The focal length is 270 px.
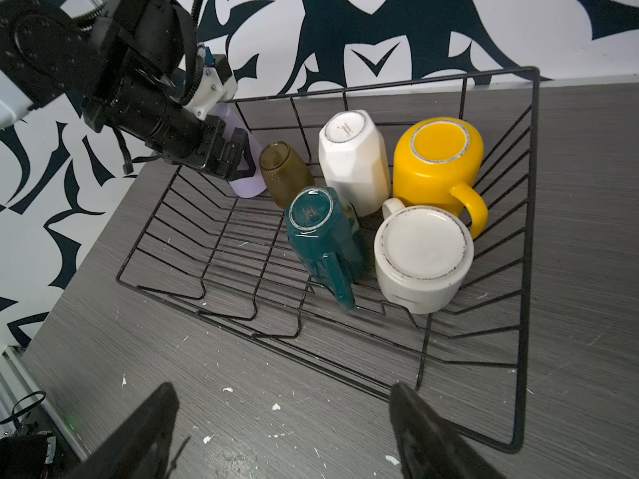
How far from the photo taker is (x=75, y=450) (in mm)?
371

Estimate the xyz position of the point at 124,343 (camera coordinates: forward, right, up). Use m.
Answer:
(0.438, -0.352, -0.176)

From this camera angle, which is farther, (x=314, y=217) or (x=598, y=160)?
(x=598, y=160)

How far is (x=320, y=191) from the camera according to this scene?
0.277 meters

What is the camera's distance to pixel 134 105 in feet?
0.841

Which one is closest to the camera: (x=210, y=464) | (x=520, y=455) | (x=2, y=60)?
(x=2, y=60)

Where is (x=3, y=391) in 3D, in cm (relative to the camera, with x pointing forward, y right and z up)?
(46.6, -65.4, -29.6)

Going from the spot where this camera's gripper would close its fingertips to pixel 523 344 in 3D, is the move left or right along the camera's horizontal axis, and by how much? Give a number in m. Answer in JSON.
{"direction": "right", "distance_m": 0.152}

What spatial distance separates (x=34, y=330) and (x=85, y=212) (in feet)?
0.965

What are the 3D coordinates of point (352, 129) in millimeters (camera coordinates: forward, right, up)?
(307, 34, 114)

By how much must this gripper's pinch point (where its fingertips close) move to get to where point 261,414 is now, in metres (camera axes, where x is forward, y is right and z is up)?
(0.239, -0.061, -0.157)

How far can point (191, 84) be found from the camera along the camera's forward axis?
0.284 metres

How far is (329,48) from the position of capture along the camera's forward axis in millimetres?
519

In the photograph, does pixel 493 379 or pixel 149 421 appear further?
pixel 493 379

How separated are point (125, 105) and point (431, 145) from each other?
31.1cm

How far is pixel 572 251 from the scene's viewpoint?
32.9 cm

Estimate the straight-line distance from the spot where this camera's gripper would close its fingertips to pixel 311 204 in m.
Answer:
0.201

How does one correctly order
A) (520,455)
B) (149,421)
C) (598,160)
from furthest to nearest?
(598,160), (520,455), (149,421)

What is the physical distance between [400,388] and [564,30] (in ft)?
1.722

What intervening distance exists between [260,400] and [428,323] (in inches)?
8.92

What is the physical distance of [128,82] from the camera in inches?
9.70

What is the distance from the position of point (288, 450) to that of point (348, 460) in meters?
0.069

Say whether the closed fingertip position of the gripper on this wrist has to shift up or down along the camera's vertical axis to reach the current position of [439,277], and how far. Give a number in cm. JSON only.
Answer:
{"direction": "up", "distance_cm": 2.0}

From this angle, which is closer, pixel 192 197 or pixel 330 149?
pixel 330 149

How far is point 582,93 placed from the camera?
1.349ft

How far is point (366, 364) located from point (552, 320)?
0.629 ft

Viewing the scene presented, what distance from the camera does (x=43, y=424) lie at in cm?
39.8
